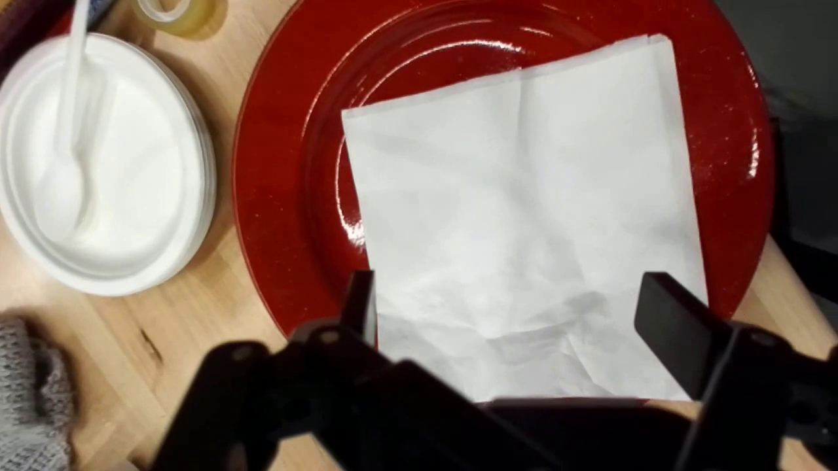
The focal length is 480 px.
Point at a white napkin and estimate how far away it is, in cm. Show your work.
Position in the image: (523, 195)
Endpoints: (368, 261), (696, 213)
Size in the image = sqrt((696 - 368)^2 + (261 - 213)^2) = 331 px
Real size ≈ 16.4 cm
Distance from the camera = focal length * real size / size in the image = 480 * 16.4 / 331 = 23.8 cm
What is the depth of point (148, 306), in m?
0.320
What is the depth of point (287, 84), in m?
0.251
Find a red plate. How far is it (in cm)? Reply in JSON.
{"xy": [271, 171], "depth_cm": 26.3}
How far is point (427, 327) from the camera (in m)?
0.267
